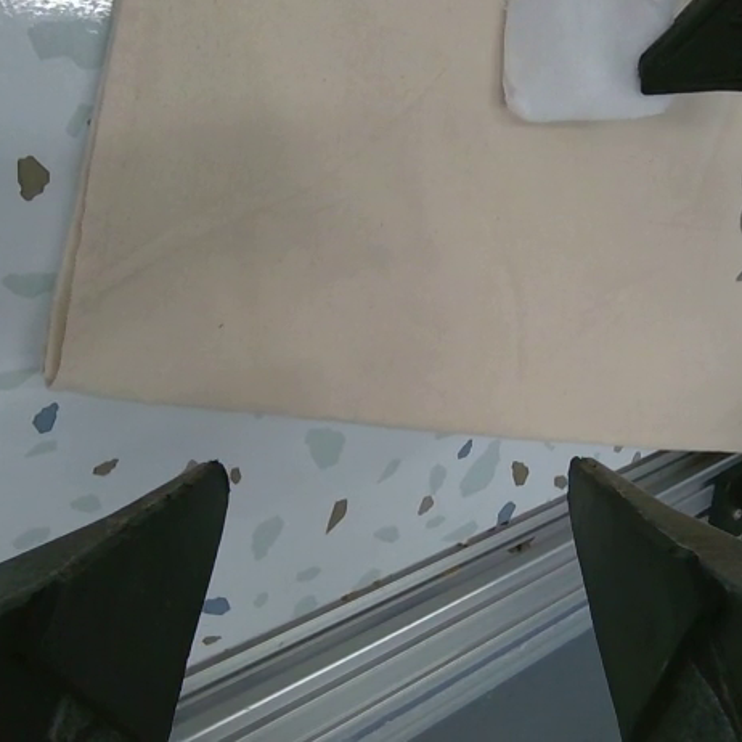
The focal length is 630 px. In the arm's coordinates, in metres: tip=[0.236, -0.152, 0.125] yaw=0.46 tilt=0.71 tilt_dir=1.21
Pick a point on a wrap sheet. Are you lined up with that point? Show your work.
Wrap sheet: pixel (323, 228)
Spot straight below the gripper: (250, 332)
Gap right in the picture ≈ 0.032 m
Gap up in the picture ≈ 0.035 m
Picture right, in the arm's axes = (cos(yaw), sin(yaw)) = (cos(0.46), sin(0.46)) = (0.896, 0.444)
Picture up, in the arm's axes = (-sin(yaw), cos(yaw)) = (-0.444, 0.896)
Move = gap right × picture right + gap up × picture up = 0.032 × (0.896, 0.444) + 0.035 × (-0.444, 0.896) = (0.013, 0.046) m
Target = tip + move = (0.236, -0.152) + (0.013, 0.046) = (0.249, -0.106) m
Length of the move = √(0.013² + 0.046²) = 0.048 m
Lined up (within 0.02 m)? 0.048 ≥ 0.02, so no
